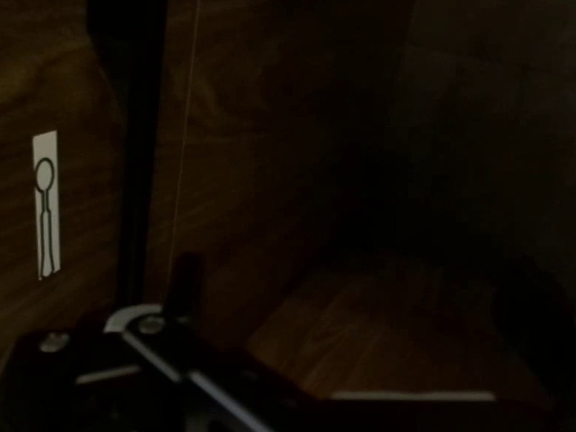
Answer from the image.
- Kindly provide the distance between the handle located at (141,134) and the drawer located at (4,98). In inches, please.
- 2.2 in.
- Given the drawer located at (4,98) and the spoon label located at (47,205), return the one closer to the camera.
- The drawer.
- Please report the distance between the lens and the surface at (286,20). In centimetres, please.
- 40.9 cm.
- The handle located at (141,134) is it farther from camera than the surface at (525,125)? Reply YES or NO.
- NO.
